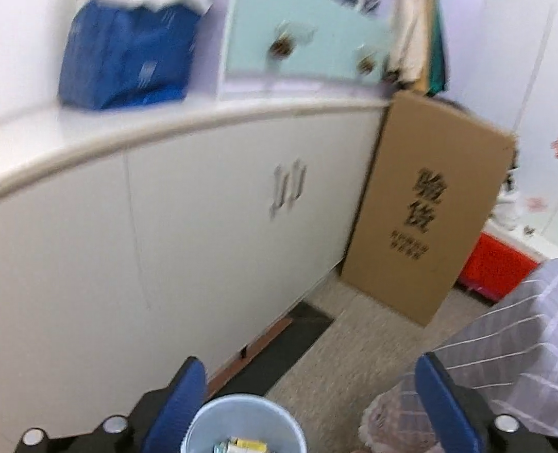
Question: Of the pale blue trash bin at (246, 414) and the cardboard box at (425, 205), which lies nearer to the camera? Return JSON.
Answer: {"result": "pale blue trash bin"}

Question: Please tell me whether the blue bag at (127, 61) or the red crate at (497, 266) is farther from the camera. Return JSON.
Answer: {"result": "red crate"}

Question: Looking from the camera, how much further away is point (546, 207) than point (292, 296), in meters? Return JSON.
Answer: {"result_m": 0.166}

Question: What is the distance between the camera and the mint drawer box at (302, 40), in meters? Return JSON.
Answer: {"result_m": 0.673}

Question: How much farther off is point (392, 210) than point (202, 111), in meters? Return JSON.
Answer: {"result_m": 0.616}

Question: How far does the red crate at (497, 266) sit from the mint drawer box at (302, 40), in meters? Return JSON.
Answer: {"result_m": 1.254}

